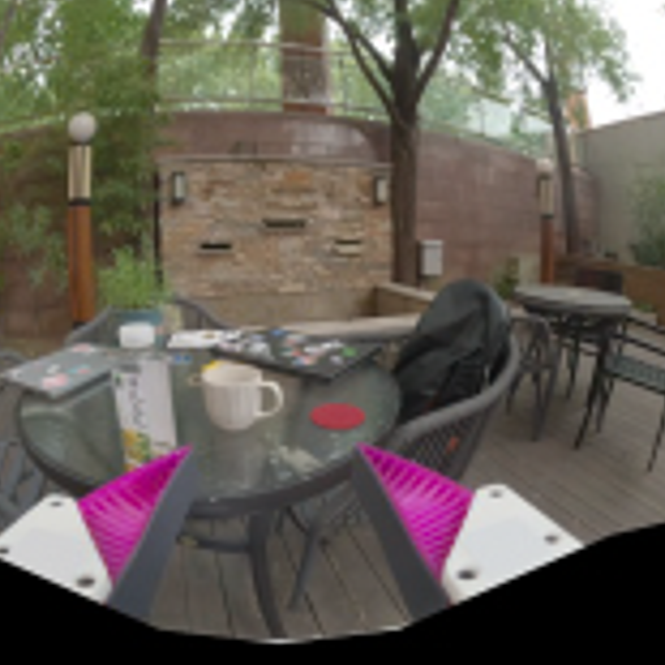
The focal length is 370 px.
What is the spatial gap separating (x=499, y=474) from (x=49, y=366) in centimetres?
175.1

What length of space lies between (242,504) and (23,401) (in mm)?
480

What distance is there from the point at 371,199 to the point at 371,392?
363.3cm

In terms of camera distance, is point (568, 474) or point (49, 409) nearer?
point (49, 409)

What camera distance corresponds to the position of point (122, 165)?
239.5 cm

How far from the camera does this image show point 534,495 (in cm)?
132.3

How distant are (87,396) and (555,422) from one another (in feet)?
7.624

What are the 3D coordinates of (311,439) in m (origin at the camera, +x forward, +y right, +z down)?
(0.514, -0.027, 0.151)

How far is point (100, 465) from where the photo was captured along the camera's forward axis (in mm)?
400

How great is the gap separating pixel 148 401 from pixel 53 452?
0.213 meters

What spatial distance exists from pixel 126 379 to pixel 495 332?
72.2cm

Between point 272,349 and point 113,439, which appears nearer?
point 113,439

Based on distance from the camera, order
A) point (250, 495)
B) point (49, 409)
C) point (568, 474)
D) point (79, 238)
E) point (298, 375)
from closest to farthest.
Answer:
point (250, 495), point (49, 409), point (298, 375), point (568, 474), point (79, 238)

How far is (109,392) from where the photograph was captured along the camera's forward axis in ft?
2.012

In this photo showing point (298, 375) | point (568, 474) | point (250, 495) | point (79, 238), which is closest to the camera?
point (250, 495)

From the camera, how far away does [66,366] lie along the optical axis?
0.644 m

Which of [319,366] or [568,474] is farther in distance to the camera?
[568,474]

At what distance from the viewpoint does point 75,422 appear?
0.489 meters

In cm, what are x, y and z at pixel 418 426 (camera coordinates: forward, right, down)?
(61.4, 14.8, 16.0)

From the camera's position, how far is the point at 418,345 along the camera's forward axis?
95.1cm

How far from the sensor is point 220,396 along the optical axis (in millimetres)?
500

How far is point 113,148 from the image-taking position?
2317mm

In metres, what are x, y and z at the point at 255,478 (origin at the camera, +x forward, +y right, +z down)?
(0.415, -0.087, 0.175)
